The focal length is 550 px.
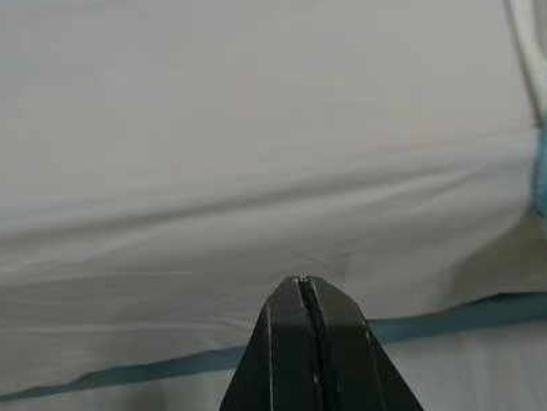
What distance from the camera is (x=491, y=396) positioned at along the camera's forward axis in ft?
2.27

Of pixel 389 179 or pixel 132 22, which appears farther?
pixel 132 22

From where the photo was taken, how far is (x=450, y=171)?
0.35 m

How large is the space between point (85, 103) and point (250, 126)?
11.2 centimetres

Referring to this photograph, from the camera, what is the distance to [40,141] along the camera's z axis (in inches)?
13.87

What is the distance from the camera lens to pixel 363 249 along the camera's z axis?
377 mm

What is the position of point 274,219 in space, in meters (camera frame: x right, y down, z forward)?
(0.001, 0.009, 0.339)

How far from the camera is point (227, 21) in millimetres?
399

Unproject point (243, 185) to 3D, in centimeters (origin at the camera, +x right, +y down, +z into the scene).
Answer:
(-1.8, -1.2, 33.6)

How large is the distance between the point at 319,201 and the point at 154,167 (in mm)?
104

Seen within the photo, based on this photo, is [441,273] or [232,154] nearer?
[232,154]

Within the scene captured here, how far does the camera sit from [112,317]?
15.84 inches

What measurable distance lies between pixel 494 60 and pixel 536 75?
0.03 metres

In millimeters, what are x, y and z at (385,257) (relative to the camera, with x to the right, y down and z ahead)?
(80, 37, 393)

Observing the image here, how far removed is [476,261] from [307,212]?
15.9 cm

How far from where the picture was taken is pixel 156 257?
1.122 feet

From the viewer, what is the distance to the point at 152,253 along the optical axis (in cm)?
33.9

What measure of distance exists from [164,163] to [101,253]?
6.7 centimetres

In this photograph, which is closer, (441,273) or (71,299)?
(71,299)

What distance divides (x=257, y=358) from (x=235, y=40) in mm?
340

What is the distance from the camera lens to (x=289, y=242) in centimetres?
35.1
